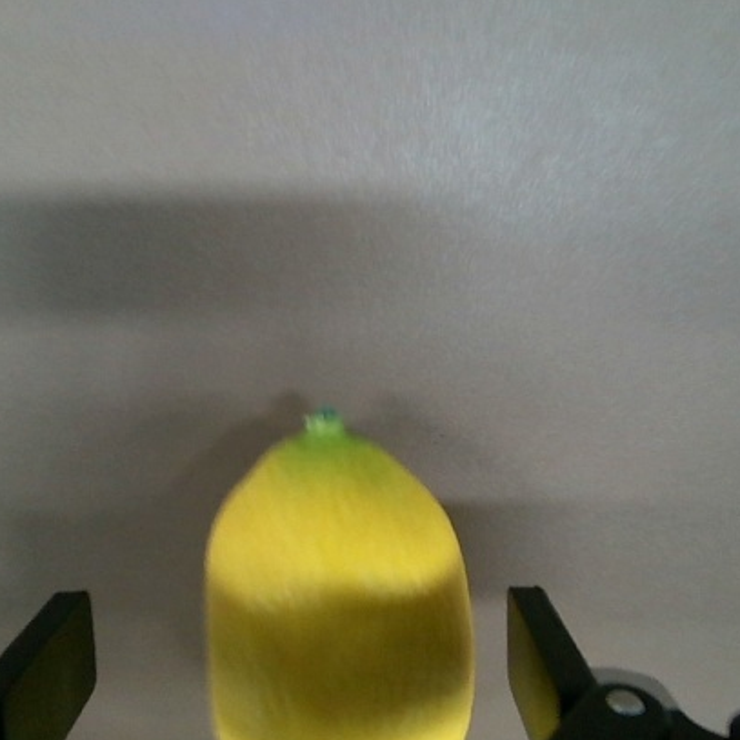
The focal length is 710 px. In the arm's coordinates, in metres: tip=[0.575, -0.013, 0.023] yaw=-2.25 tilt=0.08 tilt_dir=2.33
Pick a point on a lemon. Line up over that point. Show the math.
Lemon: pixel (337, 588)
Going straight down, the gripper lands at: (301, 597)
Error right in the image ≈ 0.009 m
Error up in the image ≈ 0.019 m
Image right, in the arm's axes = (cos(yaw), sin(yaw)) = (cos(-2.25), sin(-2.25)) = (-0.628, -0.778)
Image up, in the arm's axes = (-sin(yaw), cos(yaw)) = (0.778, -0.628)
Move = error right × image right + error up × image up = 0.009 × (-0.628, -0.778) + 0.019 × (0.778, -0.628) = (0.009, -0.019) m
New position = tip + move = (0.575, -0.013) + (0.009, -0.019) = (0.584, -0.032) m
Distance to move = √(0.009² + (-0.019)²) = 0.021 m
Lined up before the move (within 0.02 m)? 0.021 ≥ 0.02, so no
